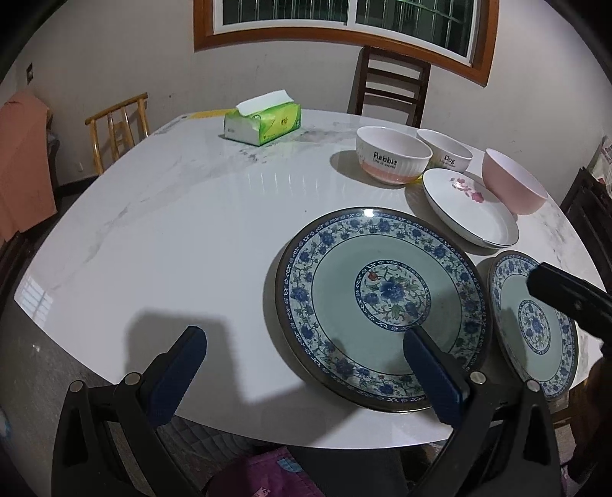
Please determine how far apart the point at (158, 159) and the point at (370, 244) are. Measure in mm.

422

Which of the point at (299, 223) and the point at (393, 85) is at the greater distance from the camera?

point at (393, 85)

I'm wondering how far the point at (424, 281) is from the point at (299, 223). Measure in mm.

143

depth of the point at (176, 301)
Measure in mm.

185

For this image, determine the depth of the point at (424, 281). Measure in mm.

203

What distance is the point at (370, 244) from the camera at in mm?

227

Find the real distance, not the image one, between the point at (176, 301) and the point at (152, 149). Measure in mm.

428

